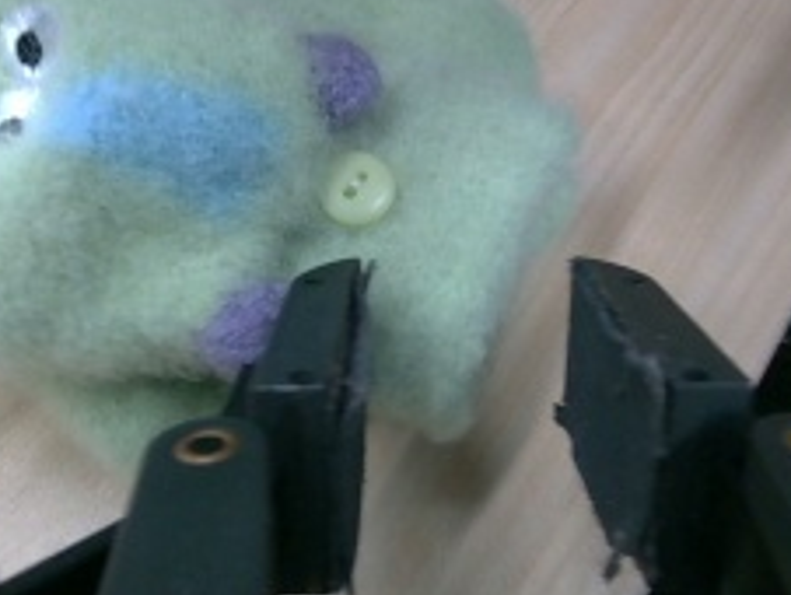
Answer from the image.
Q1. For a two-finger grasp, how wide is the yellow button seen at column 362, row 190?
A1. 1.2 centimetres

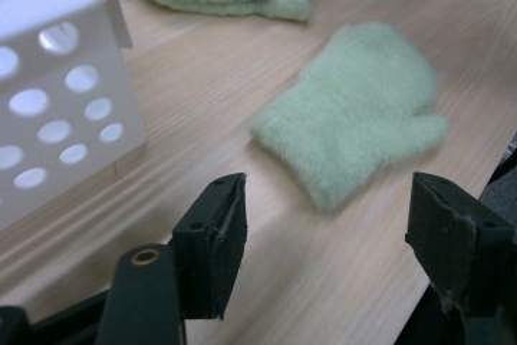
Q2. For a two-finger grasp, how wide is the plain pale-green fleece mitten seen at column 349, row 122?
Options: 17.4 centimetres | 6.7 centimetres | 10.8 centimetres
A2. 6.7 centimetres

